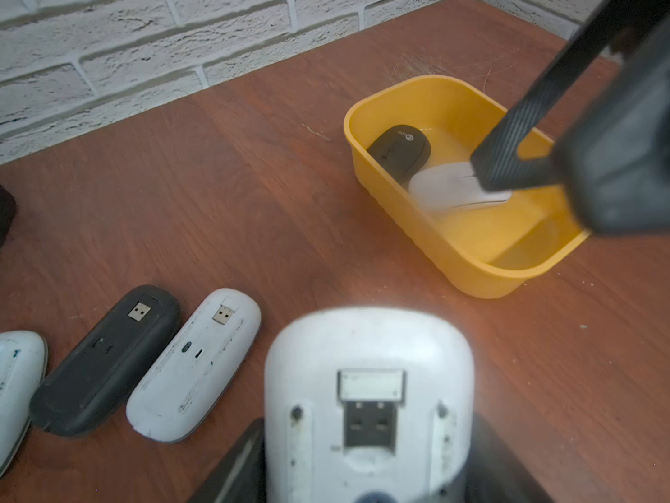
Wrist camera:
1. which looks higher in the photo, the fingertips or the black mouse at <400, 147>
the black mouse at <400, 147>
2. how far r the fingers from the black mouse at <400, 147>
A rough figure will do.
~0.30 m
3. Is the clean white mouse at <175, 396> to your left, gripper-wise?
yes
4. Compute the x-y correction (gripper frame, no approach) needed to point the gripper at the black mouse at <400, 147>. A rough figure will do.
0.04 m right and 0.03 m up
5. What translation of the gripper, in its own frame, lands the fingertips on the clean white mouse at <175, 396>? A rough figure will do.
0.14 m left, 0.09 m down and 0.09 m forward
